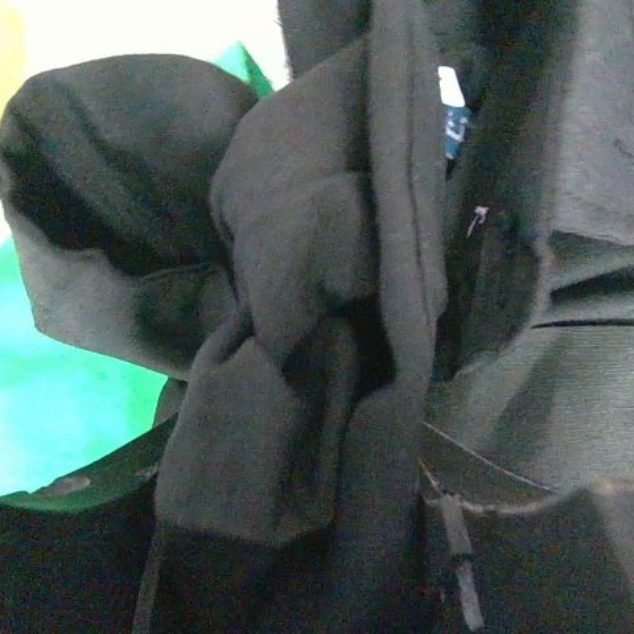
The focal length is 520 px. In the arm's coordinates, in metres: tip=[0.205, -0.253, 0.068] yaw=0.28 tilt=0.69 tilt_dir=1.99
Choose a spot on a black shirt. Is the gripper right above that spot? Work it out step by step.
Black shirt: pixel (318, 264)
Where the gripper would land: (295, 388)
Gap right in the picture: about 0.011 m
Gap up in the picture: about 0.039 m
Picture right, in the arm's axes = (cos(yaw), sin(yaw)) = (cos(0.28), sin(0.28)) = (0.961, 0.276)
Picture up, in the arm's axes = (-sin(yaw), cos(yaw)) = (-0.276, 0.961)
Move = gap right * picture right + gap up * picture up = 0.011 * (0.961, 0.276) + 0.039 * (-0.276, 0.961) = (0.000, 0.041) m
Goal = tip + move = (0.205, -0.253) + (0.000, 0.041) = (0.205, -0.212) m
Length of the move = sqrt(0.000^2 + 0.041^2) = 0.041 m
Lined up (within 0.02 m)? 0.041 >= 0.02, so no
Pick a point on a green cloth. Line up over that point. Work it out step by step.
Green cloth: pixel (3, 383)
Where the gripper would land: (295, 388)
Gap right in the picture: about -0.129 m
Gap up in the picture: about -0.019 m
Picture right, in the arm's axes = (cos(yaw), sin(yaw)) = (cos(0.28), sin(0.28)) = (0.961, 0.276)
Picture up, in the arm's axes = (-sin(yaw), cos(yaw)) = (-0.276, 0.961)
Move = gap right * picture right + gap up * picture up = -0.129 * (0.961, 0.276) + (-0.019) * (-0.276, 0.961) = (-0.119, -0.054) m
Goal = tip + move = (0.205, -0.253) + (-0.119, -0.054) = (0.086, -0.307) m
Length of the move = sqrt((-0.119)^2 + (-0.054)^2) = 0.131 m
Lined up to begin with (within 0.02 m)? 0.131 >= 0.02, so no
